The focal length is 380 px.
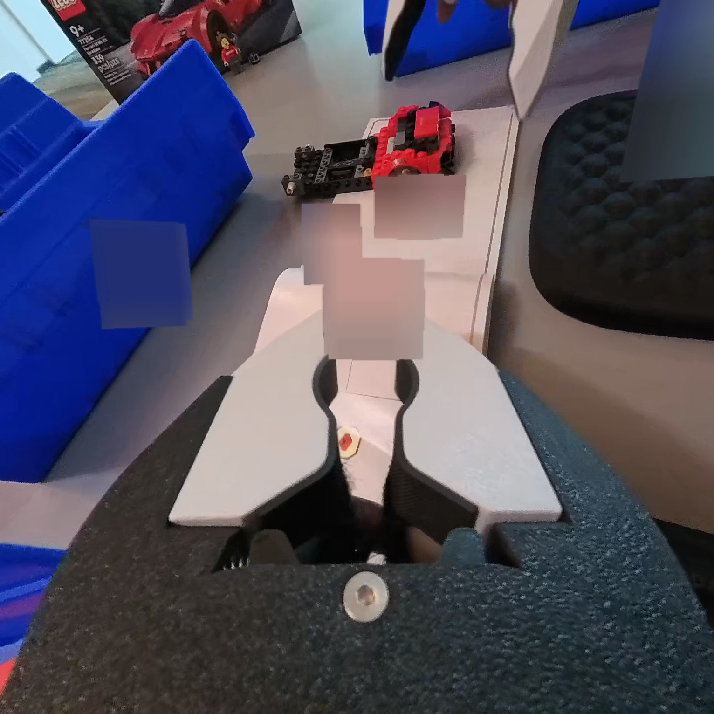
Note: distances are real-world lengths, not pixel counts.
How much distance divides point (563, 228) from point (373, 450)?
0.151m

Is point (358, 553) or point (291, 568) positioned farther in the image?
point (358, 553)

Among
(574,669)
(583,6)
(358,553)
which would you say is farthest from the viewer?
(583,6)

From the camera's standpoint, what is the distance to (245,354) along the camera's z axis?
0.232m

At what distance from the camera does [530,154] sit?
0.832ft

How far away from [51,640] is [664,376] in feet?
0.676

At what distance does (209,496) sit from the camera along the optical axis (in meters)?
0.069

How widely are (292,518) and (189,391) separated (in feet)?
0.598

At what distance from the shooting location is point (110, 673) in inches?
1.84

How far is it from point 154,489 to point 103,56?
0.604 meters

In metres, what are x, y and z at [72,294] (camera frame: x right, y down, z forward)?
(-0.159, -0.035, 0.214)

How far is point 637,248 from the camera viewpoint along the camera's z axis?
173mm

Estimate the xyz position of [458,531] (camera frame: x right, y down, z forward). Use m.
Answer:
(0.016, 0.028, 0.061)

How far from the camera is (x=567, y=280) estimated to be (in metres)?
0.180

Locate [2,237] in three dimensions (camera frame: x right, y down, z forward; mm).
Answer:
(-165, -56, 177)

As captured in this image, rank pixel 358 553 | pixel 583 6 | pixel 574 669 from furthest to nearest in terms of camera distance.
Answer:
pixel 583 6
pixel 358 553
pixel 574 669

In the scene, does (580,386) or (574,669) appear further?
(580,386)

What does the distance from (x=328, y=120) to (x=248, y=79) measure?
198 millimetres

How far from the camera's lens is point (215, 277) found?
0.914 ft

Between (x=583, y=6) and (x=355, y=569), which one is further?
(x=583, y=6)

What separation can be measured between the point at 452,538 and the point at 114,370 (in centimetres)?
25.8

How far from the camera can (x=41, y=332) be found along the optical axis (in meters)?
0.205

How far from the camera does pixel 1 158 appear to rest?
32.0 cm
